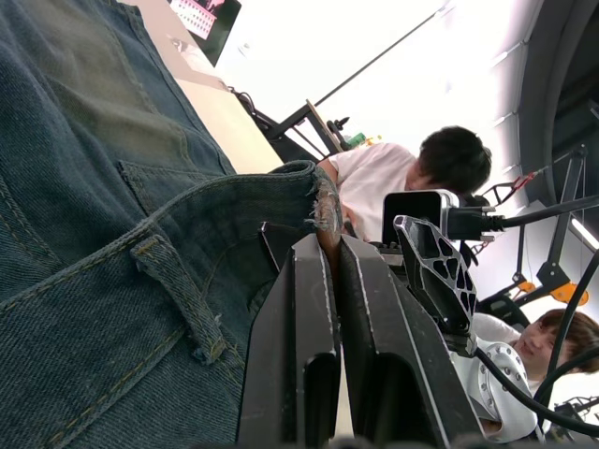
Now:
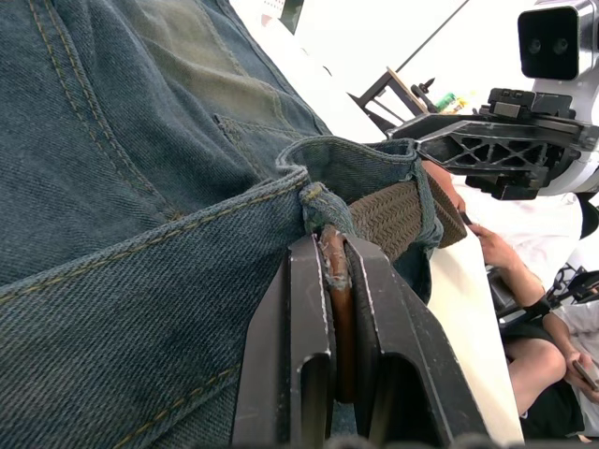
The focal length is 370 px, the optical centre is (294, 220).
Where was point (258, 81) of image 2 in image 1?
[166, 120]
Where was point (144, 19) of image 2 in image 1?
[51, 56]
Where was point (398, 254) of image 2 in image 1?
hidden
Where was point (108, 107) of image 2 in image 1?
[6, 164]
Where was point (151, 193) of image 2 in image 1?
[46, 254]
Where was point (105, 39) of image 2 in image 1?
[7, 92]
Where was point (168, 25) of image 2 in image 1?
[76, 59]
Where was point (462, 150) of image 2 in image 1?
hidden
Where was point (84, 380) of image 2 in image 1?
out of view
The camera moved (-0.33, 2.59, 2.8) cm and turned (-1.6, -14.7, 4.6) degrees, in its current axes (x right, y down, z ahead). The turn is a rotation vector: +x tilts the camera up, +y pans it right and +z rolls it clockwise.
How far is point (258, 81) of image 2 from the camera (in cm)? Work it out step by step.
Same point in image 1: (166, 120)
Lens distortion: small
Corrected for the turn = (166, 120) rotated by (1.6, 14.7, -4.6) degrees = (258, 121)
Disparity in y = 121 - 81 = 40 px
Pixels from centre = 121 - 220 = -99 px
Depth = (focal length * move down - pixels from centre * move ahead) / disparity = (370 * 2.59 - (-99) * 2.8) / 40 = (958.3 - (-277.2)) / 40 = 1235.5 / 40 = 30.9 cm
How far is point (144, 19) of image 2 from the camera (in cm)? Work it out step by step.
Same point in image 1: (51, 56)
Lens distortion: small
Corrected for the turn = (51, 56) rotated by (1.6, 14.7, -4.6) degrees = (157, 79)
Disparity in y = 79 - 19 = 60 px
Pixels from centre = 79 - 220 = -141 px
Depth = (focal length * move down - pixels from centre * move ahead) / disparity = (370 * 2.59 - (-141) * 2.8) / 60 = (958.3 - (-394.8)) / 60 = 1353.1 / 60 = 22.6 cm
